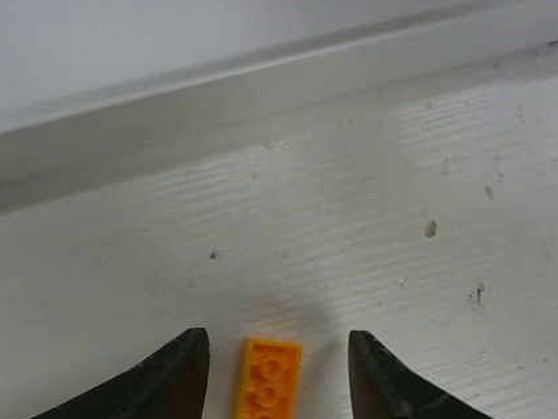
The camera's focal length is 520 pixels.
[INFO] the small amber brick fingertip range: 1.8 cm.
